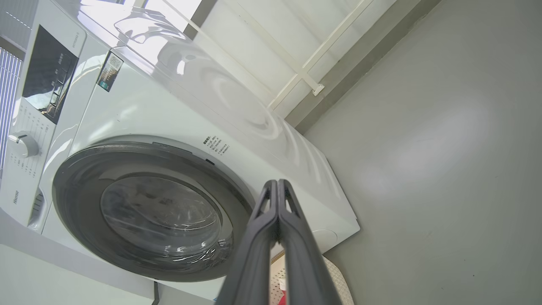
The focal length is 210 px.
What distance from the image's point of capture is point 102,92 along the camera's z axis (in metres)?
0.359

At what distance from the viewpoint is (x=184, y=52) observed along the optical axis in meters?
0.531

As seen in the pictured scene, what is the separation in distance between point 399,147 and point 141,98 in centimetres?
71.9

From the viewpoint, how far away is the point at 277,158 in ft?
1.563

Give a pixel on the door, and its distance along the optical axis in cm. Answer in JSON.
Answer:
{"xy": [76, 190], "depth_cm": 41.9}

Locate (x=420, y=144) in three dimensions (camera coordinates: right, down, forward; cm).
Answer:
(45.0, -1.8, 61.2)

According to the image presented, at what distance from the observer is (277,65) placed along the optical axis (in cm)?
121.0

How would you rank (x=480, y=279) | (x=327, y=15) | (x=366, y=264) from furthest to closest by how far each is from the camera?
(x=327, y=15)
(x=366, y=264)
(x=480, y=279)

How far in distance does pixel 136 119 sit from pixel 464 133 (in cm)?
76.0

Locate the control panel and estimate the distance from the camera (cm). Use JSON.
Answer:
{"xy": [49, 76], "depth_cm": 33.5}

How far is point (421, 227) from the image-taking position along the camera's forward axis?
1.555 ft

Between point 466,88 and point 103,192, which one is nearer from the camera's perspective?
point 103,192

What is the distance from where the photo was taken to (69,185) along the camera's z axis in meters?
0.408

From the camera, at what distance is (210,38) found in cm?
113.4

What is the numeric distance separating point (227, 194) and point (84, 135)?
30.4 centimetres

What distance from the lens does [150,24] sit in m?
0.502

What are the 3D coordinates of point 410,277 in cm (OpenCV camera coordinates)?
(30.2, 27.4, 43.3)

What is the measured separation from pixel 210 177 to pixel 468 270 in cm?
51.0

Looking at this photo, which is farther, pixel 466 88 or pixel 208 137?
pixel 466 88
